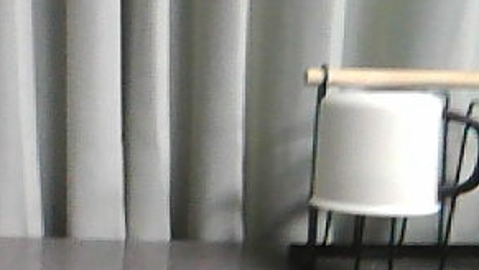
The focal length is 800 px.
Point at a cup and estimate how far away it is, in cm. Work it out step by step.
Pixel: (376, 165)
Endpoints: (397, 217), (405, 92)
Apparent size = sqrt((405 - 397)^2 + (217 - 92)^2) = 125 px
Actual size: about 9.1 cm
Distance from the camera = focal length * actual size / apparent size = 800 * 9.1 / 125 = 58.2 cm
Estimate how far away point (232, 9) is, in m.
0.770
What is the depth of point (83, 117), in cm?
77.9
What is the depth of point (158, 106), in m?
0.779
